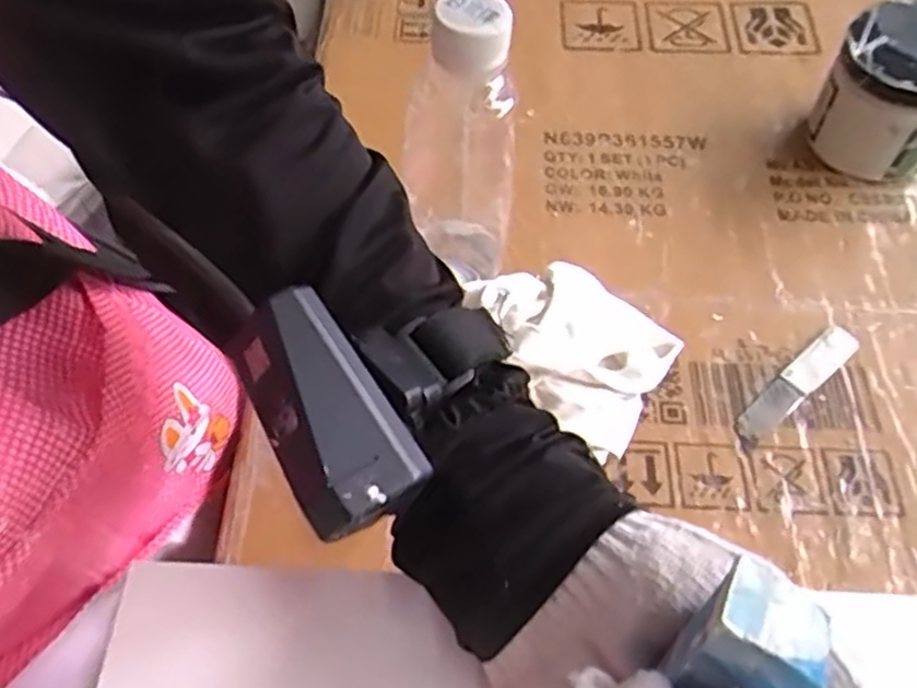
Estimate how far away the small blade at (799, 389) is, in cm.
42.6
